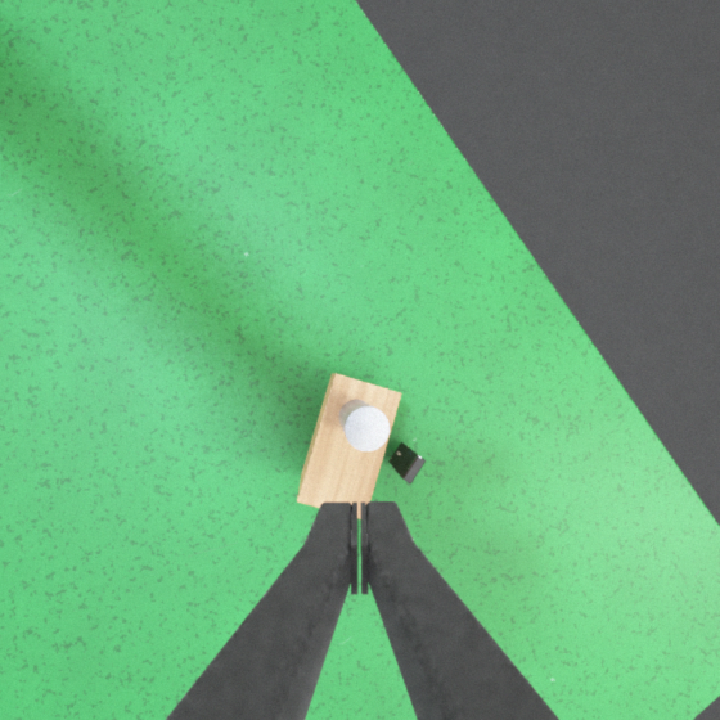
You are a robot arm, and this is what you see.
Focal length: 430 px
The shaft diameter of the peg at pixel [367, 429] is 19 mm.
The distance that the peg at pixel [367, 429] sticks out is 51 mm.
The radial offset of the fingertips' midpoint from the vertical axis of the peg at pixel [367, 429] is 21 mm.
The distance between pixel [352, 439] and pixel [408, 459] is 88 mm.
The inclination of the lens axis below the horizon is 84 degrees.
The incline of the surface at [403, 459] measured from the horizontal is 90 degrees.
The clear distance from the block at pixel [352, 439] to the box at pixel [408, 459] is 17 mm.
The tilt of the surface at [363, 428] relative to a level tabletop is 0 degrees.
